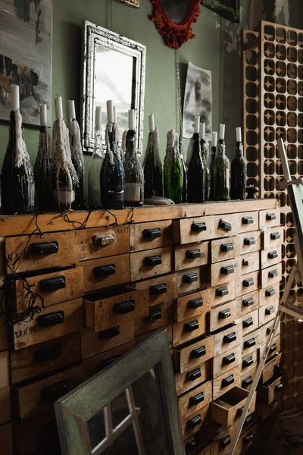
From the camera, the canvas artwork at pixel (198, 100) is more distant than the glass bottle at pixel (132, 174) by 0.77 m.
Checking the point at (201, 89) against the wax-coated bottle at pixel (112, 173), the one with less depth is the wax-coated bottle at pixel (112, 173).
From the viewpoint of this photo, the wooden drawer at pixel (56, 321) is 1.91 m away.
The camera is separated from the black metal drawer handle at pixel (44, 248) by 1.87 m.
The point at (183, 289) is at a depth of 2.40 m.
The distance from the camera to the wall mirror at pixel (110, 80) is 2.64 m.
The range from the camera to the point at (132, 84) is 2.74 m.
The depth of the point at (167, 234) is 2.30 m.
